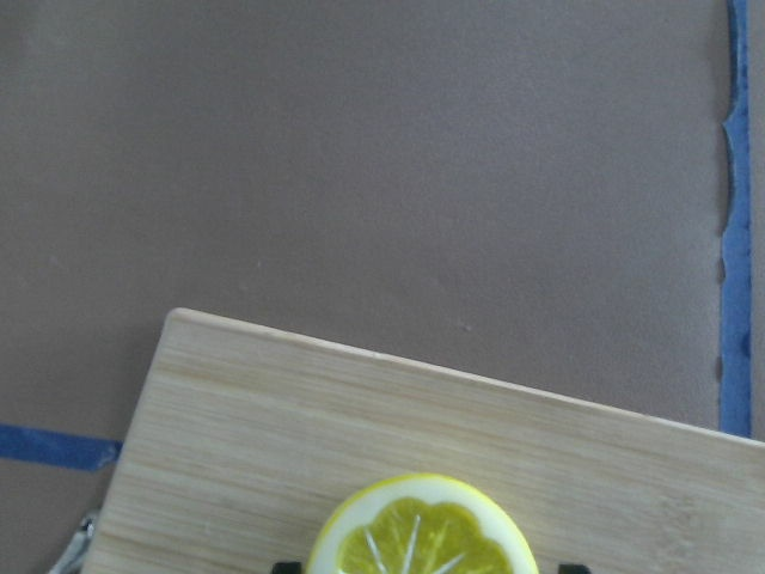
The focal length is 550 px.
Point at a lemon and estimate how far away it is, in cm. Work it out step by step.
Location: (412, 523)
Endpoints: (325, 523), (514, 523)
Span in the image = 514 - 325 = 189 px
True span ≈ 4.4 cm
Distance from the camera = focal length · true span / span in the image = 550 · 4.4 / 189 = 12.8 cm
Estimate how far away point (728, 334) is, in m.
0.184
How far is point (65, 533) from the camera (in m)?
0.168
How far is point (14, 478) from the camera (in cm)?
17.3
